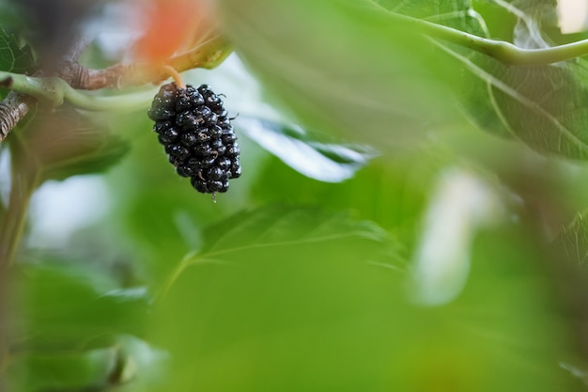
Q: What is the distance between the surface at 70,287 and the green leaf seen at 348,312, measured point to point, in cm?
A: 7.3 cm
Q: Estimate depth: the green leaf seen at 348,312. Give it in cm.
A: Somewhere near 17.9 cm.
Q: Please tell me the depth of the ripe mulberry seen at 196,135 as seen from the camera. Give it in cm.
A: Maybe 18.3 cm.
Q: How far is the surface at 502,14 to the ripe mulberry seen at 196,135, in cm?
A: It's about 7.1 cm.
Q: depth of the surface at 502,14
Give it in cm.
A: It's 19.9 cm away.
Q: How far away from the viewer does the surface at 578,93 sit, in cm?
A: Estimated at 18.8 cm.
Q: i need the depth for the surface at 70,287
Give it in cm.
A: Close to 21.7 cm.
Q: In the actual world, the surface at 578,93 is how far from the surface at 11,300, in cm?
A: Approximately 13.1 cm.
